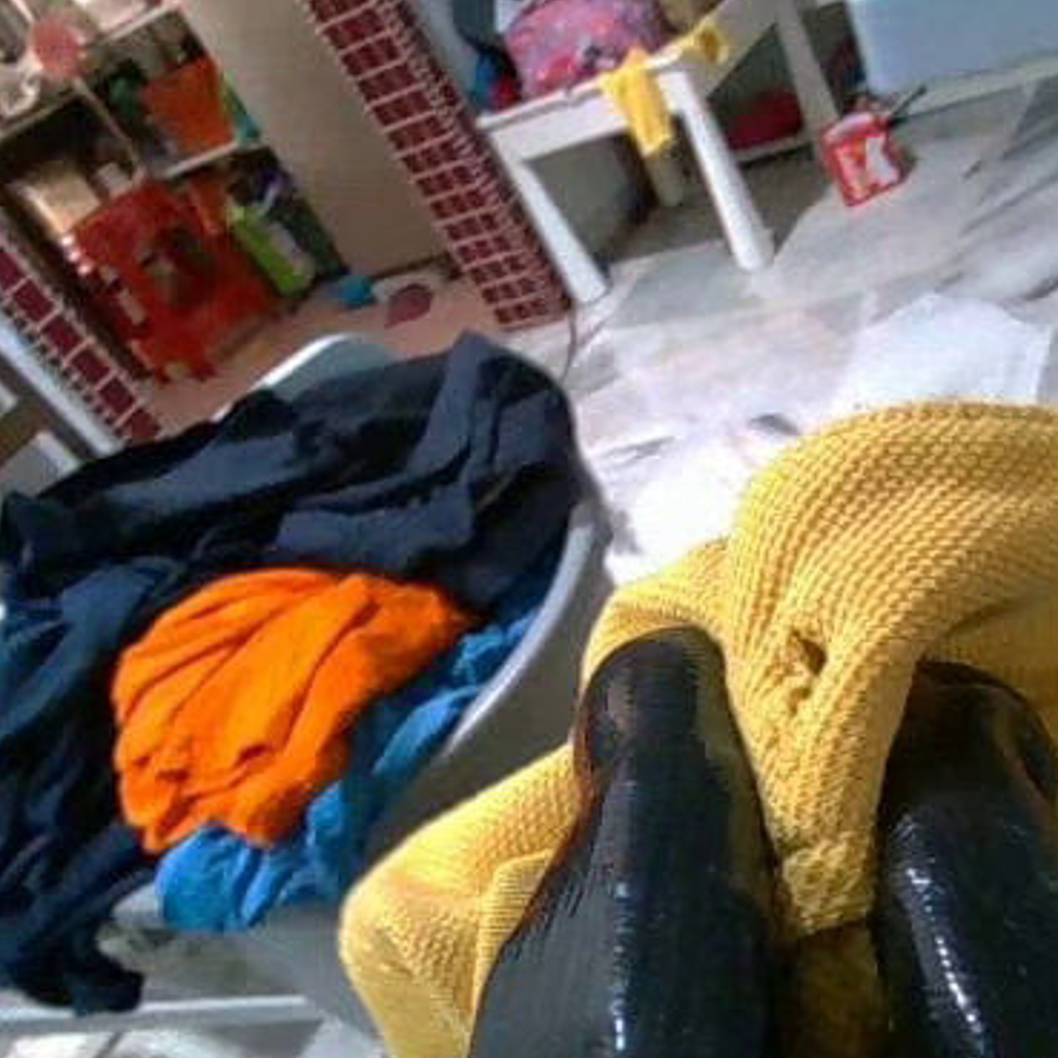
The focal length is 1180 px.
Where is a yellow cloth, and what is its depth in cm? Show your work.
Location: (242, 689)
Opposite edges: (135, 824), (351, 575)
Apparent size = √((351 - 135)² + (824 - 575)²) = 330 px
True size ≈ 15.6 cm
Distance = focal length · true size / apparent size = 1180 · 15.6 / 330 = 55.8 cm
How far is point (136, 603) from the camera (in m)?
0.60
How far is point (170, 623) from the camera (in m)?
0.59
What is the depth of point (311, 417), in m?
0.71
